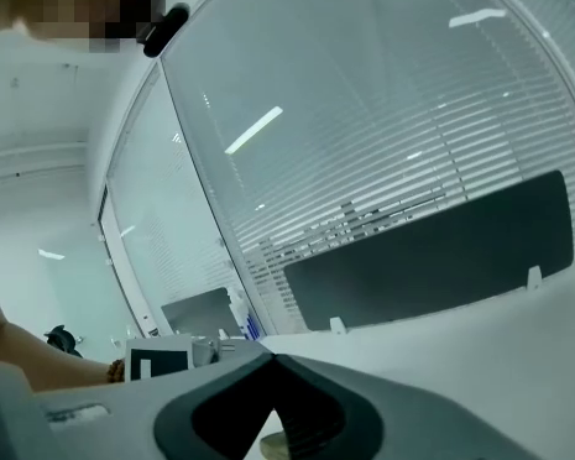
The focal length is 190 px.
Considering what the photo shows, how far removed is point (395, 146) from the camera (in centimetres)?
41.7

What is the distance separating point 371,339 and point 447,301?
21.2 cm

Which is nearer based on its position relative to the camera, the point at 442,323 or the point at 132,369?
the point at 132,369

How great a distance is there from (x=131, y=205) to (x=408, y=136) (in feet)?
4.88

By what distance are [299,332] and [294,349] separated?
0.09 m

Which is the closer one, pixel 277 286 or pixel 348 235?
pixel 348 235

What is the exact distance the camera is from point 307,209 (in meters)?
0.54

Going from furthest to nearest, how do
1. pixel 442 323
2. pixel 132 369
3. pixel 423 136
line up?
pixel 423 136
pixel 442 323
pixel 132 369

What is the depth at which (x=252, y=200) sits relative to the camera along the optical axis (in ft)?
2.04

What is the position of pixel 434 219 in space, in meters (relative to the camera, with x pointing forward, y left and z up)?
(0.363, -0.326, 0.033)

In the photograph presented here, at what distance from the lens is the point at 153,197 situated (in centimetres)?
88.7

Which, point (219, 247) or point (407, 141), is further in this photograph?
point (219, 247)

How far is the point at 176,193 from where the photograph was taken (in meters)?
0.79

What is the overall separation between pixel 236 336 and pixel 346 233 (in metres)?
0.64

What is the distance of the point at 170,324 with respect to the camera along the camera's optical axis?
101.0 cm

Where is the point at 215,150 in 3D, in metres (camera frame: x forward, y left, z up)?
(0.668, 0.266, 0.308)

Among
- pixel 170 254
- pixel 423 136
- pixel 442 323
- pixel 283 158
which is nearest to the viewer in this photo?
pixel 442 323

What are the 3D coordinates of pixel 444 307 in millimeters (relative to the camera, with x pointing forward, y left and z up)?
(361, -390, -174)

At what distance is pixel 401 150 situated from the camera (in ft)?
1.35

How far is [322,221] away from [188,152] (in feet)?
2.04

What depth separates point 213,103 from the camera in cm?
64.5

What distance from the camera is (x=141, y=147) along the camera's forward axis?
90.9 cm

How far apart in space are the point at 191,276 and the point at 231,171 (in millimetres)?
537
